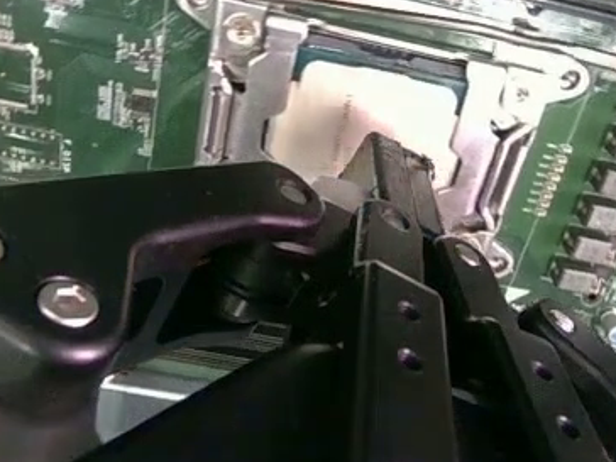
the spot at pixel (173, 395) distance to camera:
8.4 inches.
extra camera distance the spot at pixel (215, 368) compared to the spot at pixel (473, 283):
3.8 inches.
the spot at pixel (373, 4) depth (from camera):
6.2 inches.
the spot at pixel (344, 361) z distance from camera:
3.3 inches.
distance from camera to the spot at pixel (11, 324):
2.6 inches.
the spot at pixel (68, 166) z-depth:
7.3 inches.
the spot at pixel (344, 361) to the spot at pixel (473, 283) straight line:
1.6 inches.
